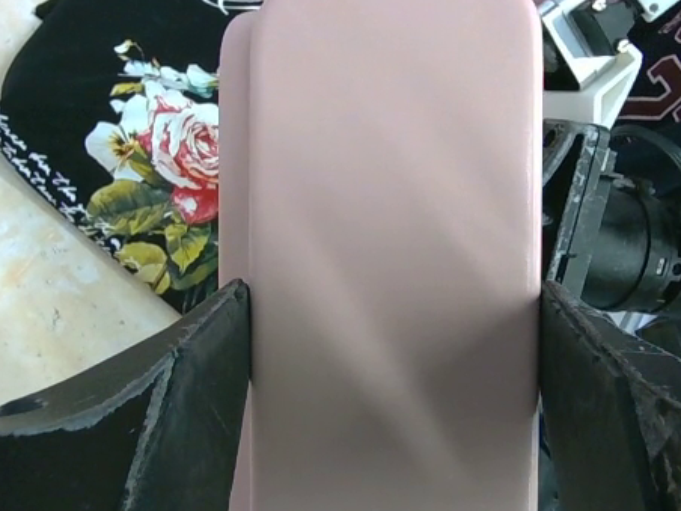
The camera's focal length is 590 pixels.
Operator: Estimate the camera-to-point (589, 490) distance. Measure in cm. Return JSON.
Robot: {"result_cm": 10.5}
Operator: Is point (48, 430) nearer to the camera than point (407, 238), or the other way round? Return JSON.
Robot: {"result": "point (48, 430)"}
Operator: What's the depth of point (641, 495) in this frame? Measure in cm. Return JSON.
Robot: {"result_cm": 8.1}
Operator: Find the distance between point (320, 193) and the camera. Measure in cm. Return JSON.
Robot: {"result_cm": 13.7}
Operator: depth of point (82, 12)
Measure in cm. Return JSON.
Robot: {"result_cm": 37.7}
